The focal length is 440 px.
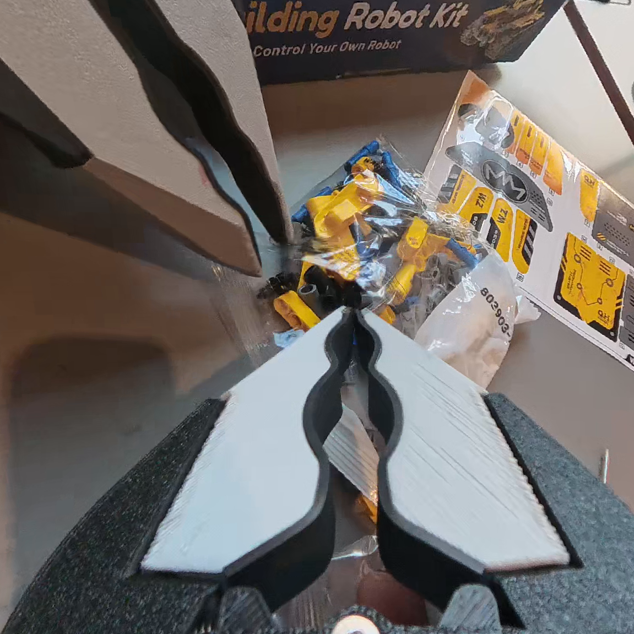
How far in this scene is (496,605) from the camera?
0.05 metres

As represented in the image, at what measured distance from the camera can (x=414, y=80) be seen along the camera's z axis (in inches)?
10.39

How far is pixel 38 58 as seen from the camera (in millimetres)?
103

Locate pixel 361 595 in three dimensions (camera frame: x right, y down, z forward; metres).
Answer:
(0.017, 0.103, 0.153)

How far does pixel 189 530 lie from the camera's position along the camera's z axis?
0.222 feet

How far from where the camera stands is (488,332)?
0.603 ft

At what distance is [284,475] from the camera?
7.6 centimetres

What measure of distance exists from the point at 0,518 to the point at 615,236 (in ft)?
1.13

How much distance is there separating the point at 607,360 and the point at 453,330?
132 millimetres

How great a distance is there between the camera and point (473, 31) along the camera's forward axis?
250mm

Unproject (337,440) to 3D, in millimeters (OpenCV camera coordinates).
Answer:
(8, 46, 157)

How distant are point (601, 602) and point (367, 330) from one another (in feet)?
0.27

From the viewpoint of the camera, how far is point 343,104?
0.24m

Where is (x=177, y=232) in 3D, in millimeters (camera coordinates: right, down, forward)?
(-40, -24, 138)

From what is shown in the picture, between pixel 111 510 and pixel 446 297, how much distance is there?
0.478 feet

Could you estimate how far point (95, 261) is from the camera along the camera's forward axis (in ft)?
0.55
